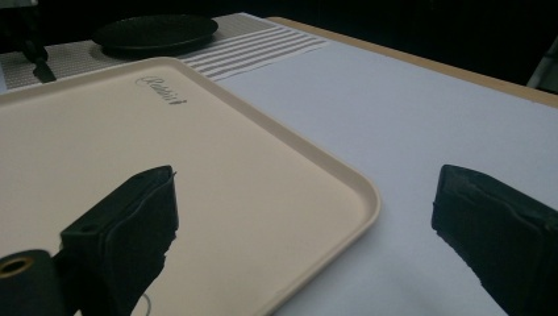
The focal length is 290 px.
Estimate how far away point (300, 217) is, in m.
0.20
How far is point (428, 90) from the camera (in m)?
0.37
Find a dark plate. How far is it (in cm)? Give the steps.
Location: (165, 32)
Edge pixels: (92, 38), (216, 29)
Size in pixels = √((216 − 92)² + (38 − 29)²) = 124 px
Actual size ≈ 20.5 cm
Distance from the camera = focal length × actual size ÷ size in pixels = 290 × 20.5 ÷ 124 = 47.9 cm
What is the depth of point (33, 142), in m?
0.27
